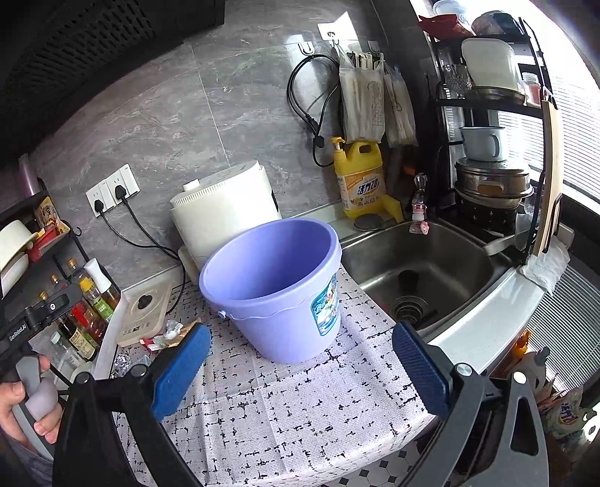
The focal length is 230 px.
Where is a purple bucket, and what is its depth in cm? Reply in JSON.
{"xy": [269, 280], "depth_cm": 41.9}
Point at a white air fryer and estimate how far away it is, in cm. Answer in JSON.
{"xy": [217, 206], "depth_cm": 37.2}
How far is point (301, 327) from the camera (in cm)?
27.4
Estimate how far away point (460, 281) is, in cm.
50.6
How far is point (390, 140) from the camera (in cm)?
56.5
